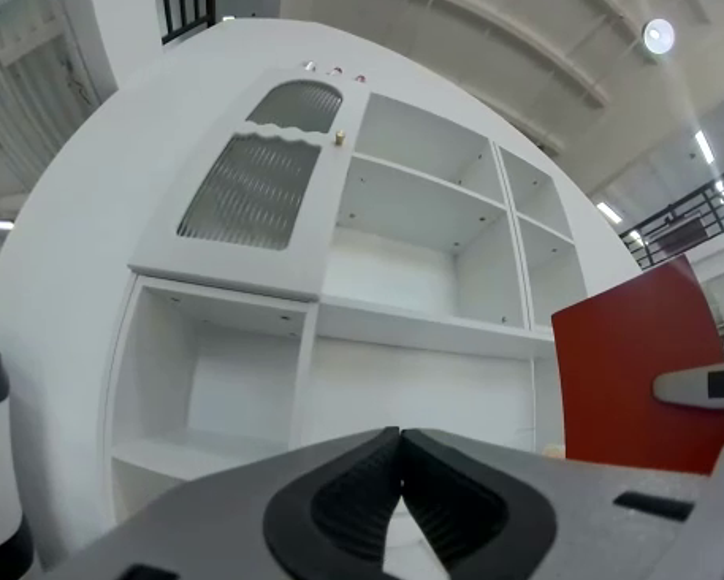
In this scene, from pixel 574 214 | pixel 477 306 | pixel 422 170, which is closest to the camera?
pixel 477 306

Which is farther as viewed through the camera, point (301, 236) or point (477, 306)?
point (477, 306)

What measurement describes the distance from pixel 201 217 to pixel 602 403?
0.564m

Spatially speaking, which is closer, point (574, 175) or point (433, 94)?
point (433, 94)

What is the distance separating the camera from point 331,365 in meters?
0.547

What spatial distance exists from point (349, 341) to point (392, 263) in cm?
25.4

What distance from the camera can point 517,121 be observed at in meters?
3.983

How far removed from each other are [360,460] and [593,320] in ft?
0.840

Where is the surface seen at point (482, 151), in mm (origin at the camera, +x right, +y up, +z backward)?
(376, 466, -676)

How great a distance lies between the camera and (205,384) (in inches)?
18.37

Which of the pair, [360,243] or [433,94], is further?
[433,94]

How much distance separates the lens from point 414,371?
575 mm

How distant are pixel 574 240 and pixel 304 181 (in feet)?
2.505

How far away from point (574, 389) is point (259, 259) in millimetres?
418

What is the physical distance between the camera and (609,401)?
0.449ft

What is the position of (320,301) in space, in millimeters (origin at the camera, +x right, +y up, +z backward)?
(-59, -17, -345)

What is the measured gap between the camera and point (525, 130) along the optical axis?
411.4 centimetres

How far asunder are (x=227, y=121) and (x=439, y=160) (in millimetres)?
650

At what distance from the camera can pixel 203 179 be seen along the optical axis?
1.236ft

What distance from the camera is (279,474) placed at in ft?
0.208

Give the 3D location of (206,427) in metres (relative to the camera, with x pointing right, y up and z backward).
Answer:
(-0.341, -0.280, -0.432)

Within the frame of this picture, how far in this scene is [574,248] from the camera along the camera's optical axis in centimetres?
56.1

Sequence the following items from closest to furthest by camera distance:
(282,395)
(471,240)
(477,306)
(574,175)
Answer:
1. (282,395)
2. (477,306)
3. (471,240)
4. (574,175)
